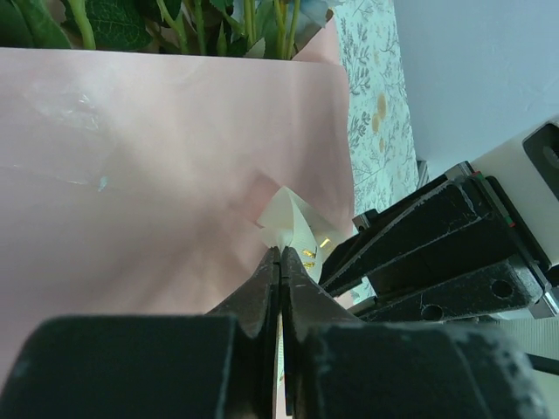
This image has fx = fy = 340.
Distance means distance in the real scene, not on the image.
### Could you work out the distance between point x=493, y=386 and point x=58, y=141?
10.2 centimetres

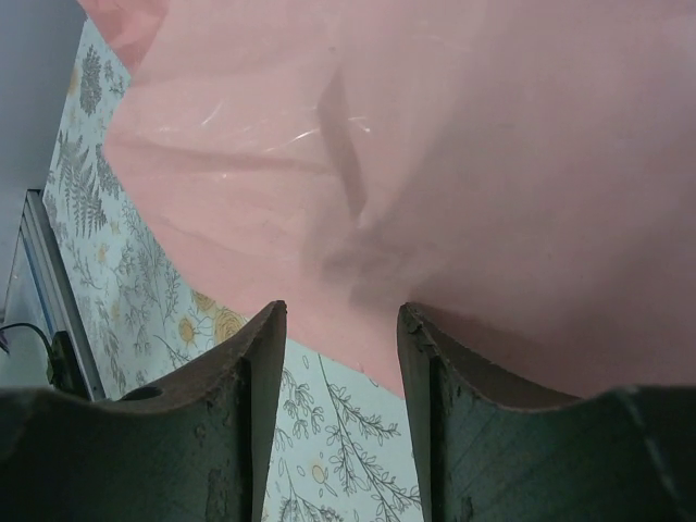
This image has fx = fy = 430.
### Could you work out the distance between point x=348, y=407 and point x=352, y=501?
4.7 centimetres

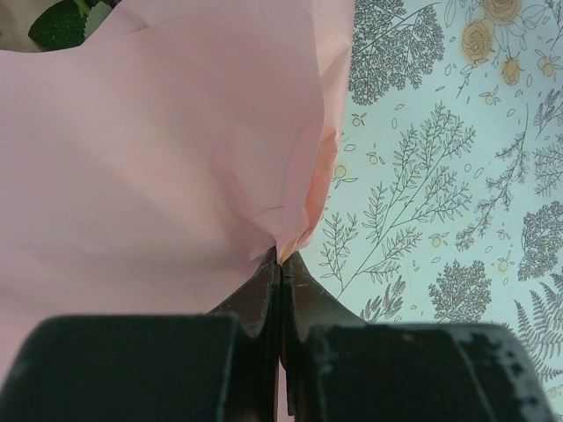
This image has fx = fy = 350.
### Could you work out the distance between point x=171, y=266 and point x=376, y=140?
15.8 centimetres

